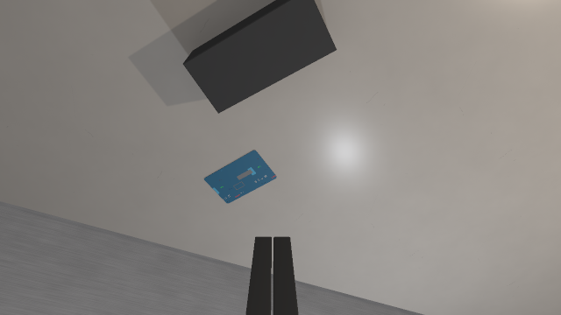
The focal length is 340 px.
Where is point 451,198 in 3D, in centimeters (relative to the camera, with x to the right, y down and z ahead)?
(24.8, 5.9, 49.0)

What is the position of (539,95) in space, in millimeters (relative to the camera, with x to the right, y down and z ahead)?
(311, -74, 406)

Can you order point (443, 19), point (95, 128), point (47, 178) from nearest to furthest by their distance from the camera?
point (443, 19), point (95, 128), point (47, 178)

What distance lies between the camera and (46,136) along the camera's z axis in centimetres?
42.4

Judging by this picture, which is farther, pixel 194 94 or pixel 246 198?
pixel 246 198

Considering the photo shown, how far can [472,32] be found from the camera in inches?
14.38

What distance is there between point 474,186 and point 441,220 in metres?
0.07

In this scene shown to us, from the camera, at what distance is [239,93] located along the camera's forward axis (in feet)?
1.13

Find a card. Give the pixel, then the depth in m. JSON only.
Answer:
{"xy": [240, 177], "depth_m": 0.462}

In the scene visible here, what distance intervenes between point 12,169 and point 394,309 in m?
0.84

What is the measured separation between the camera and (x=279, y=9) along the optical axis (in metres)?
0.30

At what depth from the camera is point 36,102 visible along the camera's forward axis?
400 millimetres

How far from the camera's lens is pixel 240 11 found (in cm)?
35.0

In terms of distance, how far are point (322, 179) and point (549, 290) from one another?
1.632 ft

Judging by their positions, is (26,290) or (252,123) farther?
(26,290)

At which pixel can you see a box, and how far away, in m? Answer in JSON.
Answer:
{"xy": [259, 52], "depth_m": 0.323}

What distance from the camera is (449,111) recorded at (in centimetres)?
41.5

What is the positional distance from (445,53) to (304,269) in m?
0.39

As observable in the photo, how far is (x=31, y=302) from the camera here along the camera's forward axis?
54.1 centimetres
